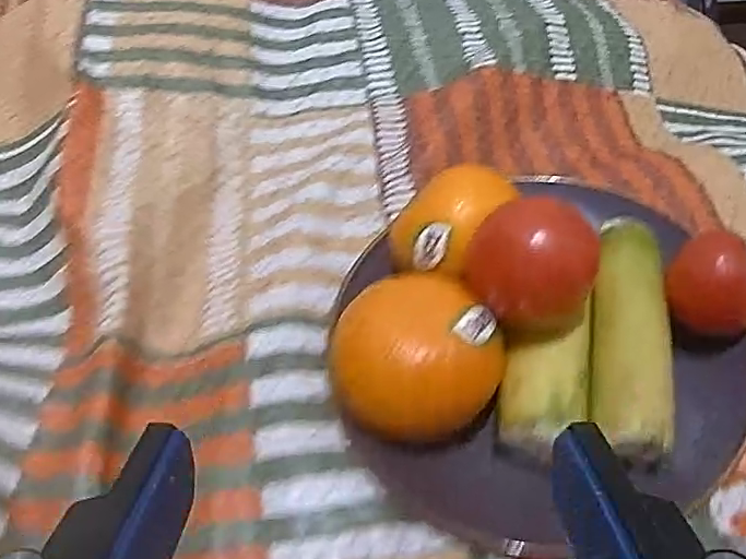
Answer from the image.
To find the small red fruit @ 534,250 in a copy of this photo flipped top-to-bottom, should you look on the left or right?
right
Panning which way, right or left, would be a mistake if you want the small red fruit @ 534,250 centred in the shot?
left
